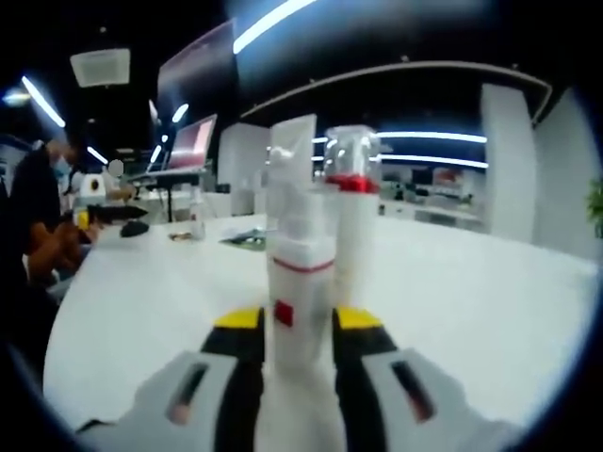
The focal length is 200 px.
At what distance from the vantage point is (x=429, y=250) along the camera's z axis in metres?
0.401

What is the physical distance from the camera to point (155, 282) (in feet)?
0.661

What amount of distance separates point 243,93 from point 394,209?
3429 mm

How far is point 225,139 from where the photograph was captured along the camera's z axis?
4.540 m

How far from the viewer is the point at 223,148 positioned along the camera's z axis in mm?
4618

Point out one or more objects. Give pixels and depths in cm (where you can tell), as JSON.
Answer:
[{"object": "red-capped bottle", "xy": [352, 226], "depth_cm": 13.0}, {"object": "red band", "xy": [304, 270]}]

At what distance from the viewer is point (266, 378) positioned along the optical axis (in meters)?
0.102

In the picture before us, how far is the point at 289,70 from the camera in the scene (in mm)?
2407

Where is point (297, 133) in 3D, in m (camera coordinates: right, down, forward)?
(-0.002, -0.080, 0.164)

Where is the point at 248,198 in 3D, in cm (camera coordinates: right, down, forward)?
(-125.6, -59.6, 472.2)

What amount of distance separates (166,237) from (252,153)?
4792 mm

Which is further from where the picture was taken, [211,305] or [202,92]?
[202,92]

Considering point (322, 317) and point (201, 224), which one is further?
point (201, 224)

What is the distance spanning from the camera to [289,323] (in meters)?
0.097

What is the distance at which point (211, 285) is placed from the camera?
222 millimetres

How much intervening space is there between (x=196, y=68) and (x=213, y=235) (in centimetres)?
77.7

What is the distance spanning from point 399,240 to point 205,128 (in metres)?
0.840

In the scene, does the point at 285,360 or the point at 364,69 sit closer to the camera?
the point at 285,360
